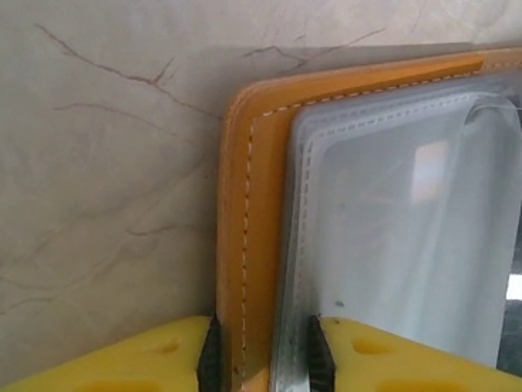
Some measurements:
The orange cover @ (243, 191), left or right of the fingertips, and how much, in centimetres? Left by 0.3 centimeters.
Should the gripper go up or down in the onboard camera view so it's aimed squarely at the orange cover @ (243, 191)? Up.
